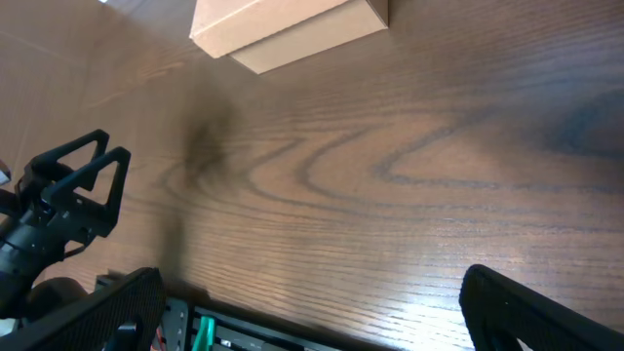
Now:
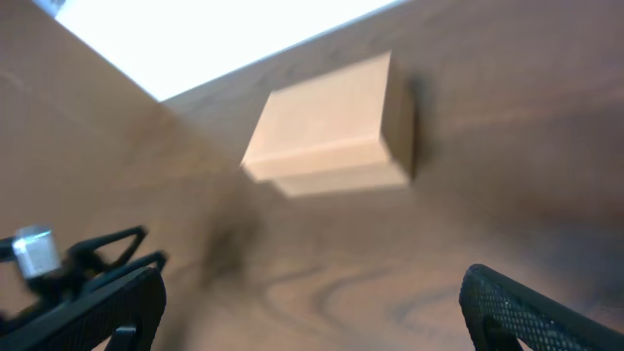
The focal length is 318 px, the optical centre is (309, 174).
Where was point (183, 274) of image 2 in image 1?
[169, 177]
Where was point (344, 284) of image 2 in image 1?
[325, 152]
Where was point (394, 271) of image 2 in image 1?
[374, 128]
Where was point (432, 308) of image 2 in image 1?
[416, 157]
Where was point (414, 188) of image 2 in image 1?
[392, 33]
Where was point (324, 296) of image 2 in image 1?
[306, 168]
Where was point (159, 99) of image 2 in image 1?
[103, 1]
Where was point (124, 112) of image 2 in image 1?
[65, 21]
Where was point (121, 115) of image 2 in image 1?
[63, 25]
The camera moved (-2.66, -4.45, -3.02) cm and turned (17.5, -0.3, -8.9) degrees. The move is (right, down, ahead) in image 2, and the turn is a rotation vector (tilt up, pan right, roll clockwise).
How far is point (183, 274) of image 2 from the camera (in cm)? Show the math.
Match in image 1: (169, 177)
Lens distortion: small
Without the rotation = (169, 177) rotated by (-17.5, 0.3, 8.9) degrees = (159, 254)
Disparity in x = 159 − 183 = -24 px
Pixels from centre = 159 − 309 = -150 px
Depth = (focal length × move right − pixels from centre × move ahead) ÷ disparity = (318 × (-2.66) − (-150) × (-3.02)) ÷ (-24) = (-845.88 − 453) ÷ (-24) = -1298.88 ÷ (-24) = 54.1 cm
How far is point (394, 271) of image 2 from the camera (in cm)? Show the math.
Match in image 1: (374, 128)
Lens distortion: small
Without the rotation = (374, 128) rotated by (-17.5, 0.3, 8.9) degrees = (375, 236)
Disparity in y = 236 − 271 = -35 px
Pixels from centre = 236 − 174 = 62 px
Depth = (focal length × move down − pixels from centre × move ahead) ÷ disparity = (318 × (-4.45) − 62 × (-3.02)) ÷ (-35) = (-1415.1 − (-187.24)) ÷ (-35) = -1227.86 ÷ (-35) = 35.1 cm
